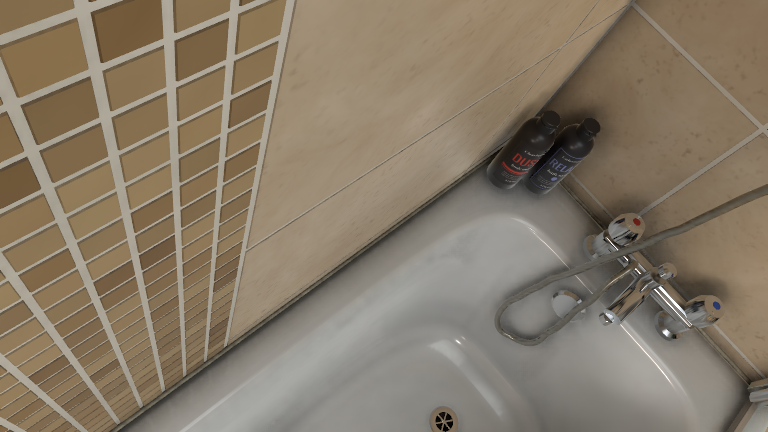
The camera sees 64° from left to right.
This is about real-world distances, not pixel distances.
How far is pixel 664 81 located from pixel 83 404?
865 mm

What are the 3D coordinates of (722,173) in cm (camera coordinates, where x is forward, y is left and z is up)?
(91.9, -50.7, 6.4)

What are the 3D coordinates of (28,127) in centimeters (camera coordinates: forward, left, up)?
(23.9, 13.8, 3.4)

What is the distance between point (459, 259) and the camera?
1149 mm

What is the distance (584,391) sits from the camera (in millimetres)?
1198

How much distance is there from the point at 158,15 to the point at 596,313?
1.010m

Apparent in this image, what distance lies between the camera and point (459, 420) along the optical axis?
1308 millimetres

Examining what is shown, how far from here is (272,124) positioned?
1.266 feet

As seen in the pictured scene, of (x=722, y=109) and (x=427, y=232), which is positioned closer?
(x=722, y=109)

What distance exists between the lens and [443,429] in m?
1.338

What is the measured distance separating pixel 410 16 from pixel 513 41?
0.827ft

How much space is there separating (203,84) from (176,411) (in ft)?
2.088

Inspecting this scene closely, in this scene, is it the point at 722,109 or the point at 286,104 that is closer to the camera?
the point at 286,104

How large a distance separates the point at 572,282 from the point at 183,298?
758 mm

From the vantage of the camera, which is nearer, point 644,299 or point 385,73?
point 385,73

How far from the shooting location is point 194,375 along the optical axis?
841mm

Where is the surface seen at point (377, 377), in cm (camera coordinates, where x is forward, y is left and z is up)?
(129.8, 1.4, -34.2)

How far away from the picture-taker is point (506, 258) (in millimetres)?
1168

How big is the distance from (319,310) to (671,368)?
2.017 ft

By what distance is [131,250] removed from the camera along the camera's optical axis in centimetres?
39.4

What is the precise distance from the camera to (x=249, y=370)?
86.0cm

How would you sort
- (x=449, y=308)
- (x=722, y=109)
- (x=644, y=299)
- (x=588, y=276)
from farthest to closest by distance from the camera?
(x=449, y=308) > (x=588, y=276) > (x=644, y=299) > (x=722, y=109)

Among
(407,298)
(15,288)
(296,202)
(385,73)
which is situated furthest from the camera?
(407,298)
